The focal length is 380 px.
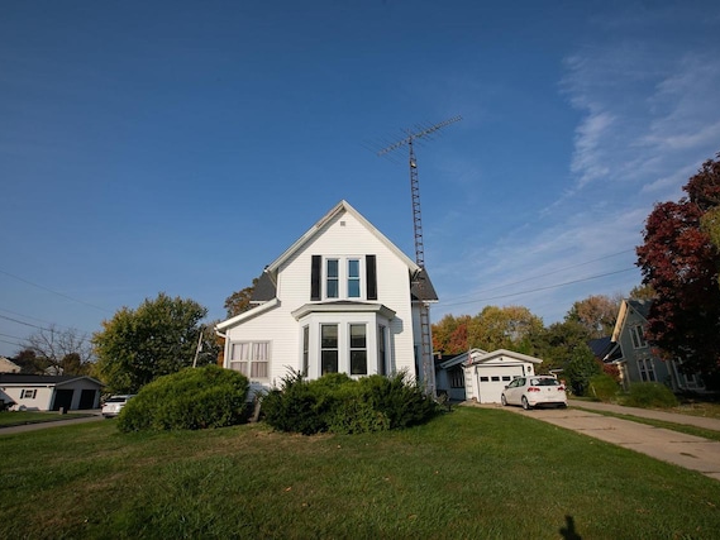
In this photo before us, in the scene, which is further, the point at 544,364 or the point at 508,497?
the point at 544,364

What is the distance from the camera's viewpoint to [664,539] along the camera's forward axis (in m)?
4.48

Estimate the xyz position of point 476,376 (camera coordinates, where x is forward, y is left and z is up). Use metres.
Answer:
(26.26, -7.98, -7.33)

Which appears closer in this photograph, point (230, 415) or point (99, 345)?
point (230, 415)

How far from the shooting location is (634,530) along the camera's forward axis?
4679mm

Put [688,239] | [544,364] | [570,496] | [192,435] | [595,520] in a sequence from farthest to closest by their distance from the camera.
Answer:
[544,364] → [688,239] → [192,435] → [570,496] → [595,520]

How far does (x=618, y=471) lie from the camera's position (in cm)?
737

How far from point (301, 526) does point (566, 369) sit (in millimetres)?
33462

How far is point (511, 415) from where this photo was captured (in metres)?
14.6

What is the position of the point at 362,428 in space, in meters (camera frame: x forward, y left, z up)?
(11.01, -0.07, -4.56)

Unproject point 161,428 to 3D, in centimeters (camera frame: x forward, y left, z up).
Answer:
(1185, 615, -491)

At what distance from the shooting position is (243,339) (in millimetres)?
16379

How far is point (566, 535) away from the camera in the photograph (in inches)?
178

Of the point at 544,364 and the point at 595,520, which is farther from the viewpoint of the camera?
the point at 544,364

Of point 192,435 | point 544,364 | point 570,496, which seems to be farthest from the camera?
point 544,364

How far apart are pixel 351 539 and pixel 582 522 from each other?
117 inches

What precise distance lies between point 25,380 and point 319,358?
50922 mm

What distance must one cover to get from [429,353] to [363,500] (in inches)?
533

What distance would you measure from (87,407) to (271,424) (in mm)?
55277

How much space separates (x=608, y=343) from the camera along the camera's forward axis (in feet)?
136

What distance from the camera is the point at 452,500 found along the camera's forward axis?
553 cm

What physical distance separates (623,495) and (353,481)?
4.22 m

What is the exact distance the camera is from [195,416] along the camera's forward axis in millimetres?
12103
